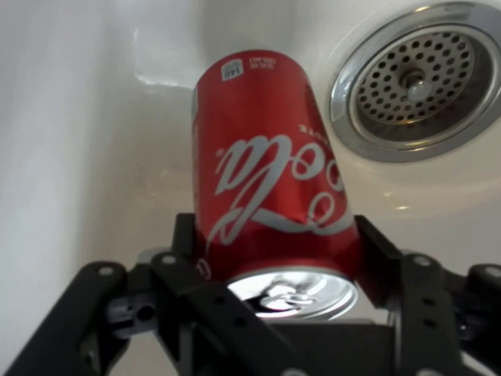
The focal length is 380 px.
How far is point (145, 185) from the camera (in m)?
0.307
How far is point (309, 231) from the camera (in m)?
0.130
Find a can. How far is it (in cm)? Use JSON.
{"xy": [278, 244], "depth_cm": 12.8}
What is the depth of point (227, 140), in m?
0.152
